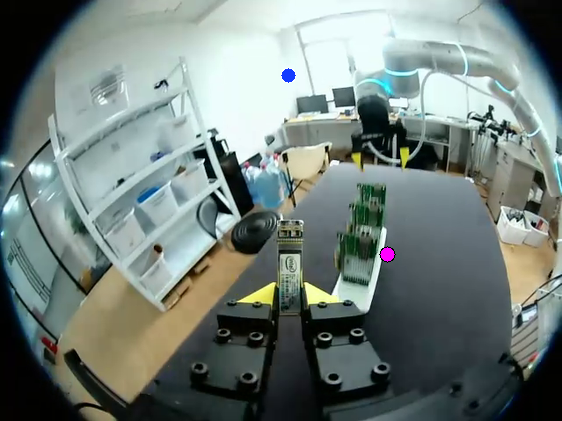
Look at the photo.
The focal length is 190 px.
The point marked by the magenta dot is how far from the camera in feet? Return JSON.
{"estimate_ft": 1.2}
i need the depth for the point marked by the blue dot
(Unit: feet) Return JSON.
{"estimate_ft": 9.1}
